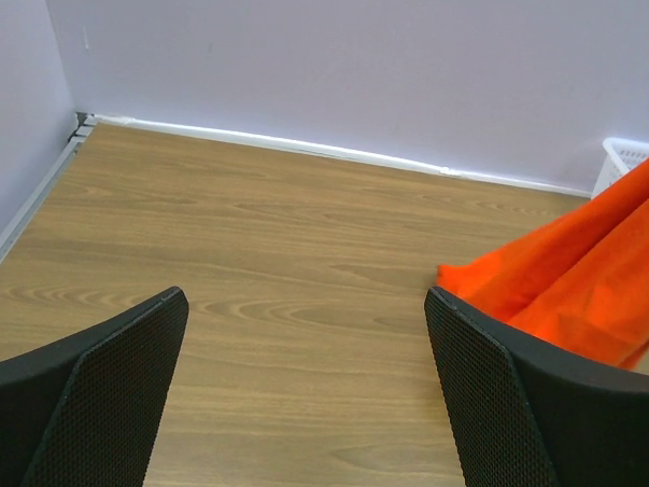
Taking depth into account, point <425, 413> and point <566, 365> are 371 millimeters apart.
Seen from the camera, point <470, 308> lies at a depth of 119 millimeters.
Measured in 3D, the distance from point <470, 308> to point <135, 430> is 96 millimeters.
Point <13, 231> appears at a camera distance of 479 millimeters.
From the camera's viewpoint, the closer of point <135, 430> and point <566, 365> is point <566, 365>.
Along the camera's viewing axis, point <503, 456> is 88 millimeters out.
